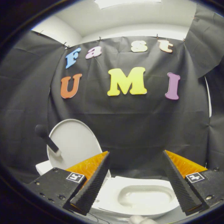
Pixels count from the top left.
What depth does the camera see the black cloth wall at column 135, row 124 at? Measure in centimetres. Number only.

95.1

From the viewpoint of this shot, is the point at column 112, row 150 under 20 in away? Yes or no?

no

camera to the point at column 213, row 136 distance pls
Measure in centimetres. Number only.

53.2

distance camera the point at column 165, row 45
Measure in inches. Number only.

30.9

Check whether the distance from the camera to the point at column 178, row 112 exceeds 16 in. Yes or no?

yes

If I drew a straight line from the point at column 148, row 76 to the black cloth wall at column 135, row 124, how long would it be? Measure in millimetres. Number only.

567

